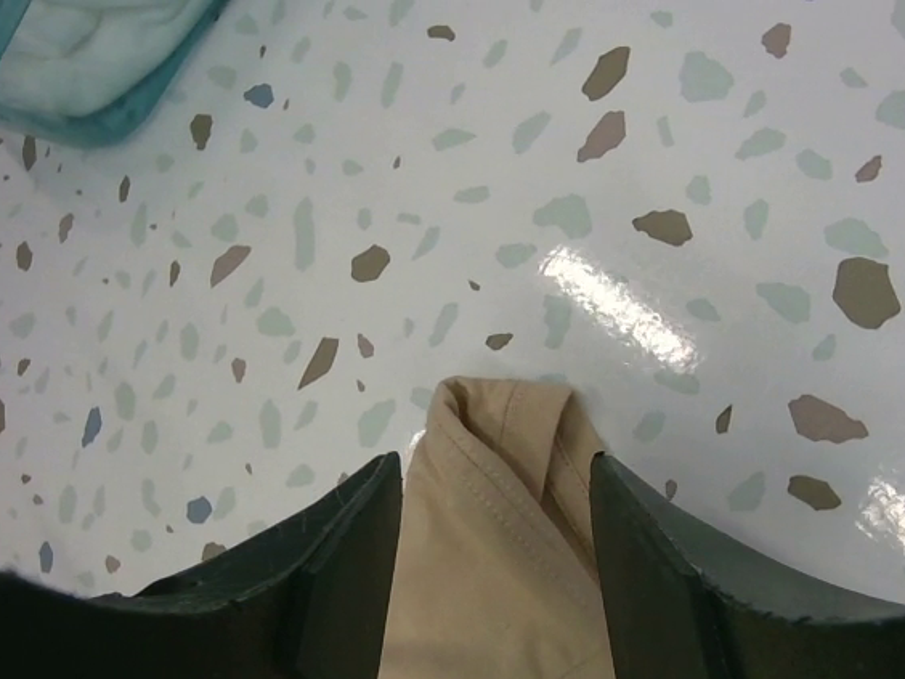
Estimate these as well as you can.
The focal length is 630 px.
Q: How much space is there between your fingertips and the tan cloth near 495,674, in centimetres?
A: Approximately 8.8 centimetres.
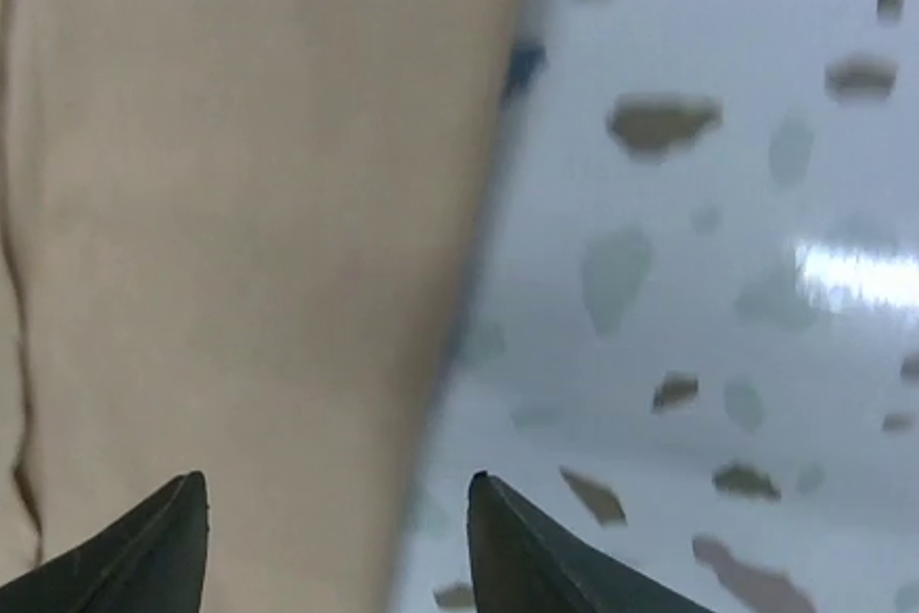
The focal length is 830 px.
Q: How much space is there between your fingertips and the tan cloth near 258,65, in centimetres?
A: Approximately 9.0 centimetres.
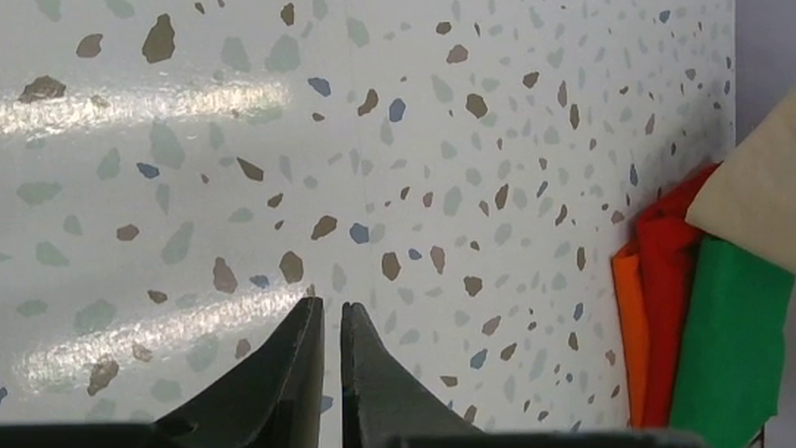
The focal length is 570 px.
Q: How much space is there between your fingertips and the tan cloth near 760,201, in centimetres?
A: Approximately 44.4 centimetres.
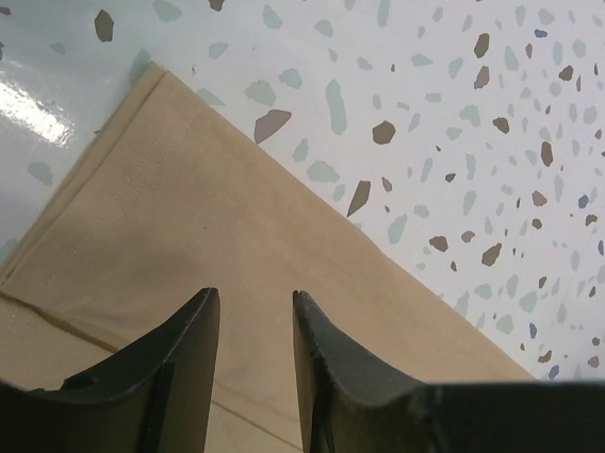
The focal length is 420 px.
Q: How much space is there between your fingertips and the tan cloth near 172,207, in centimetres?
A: Approximately 8.5 centimetres.
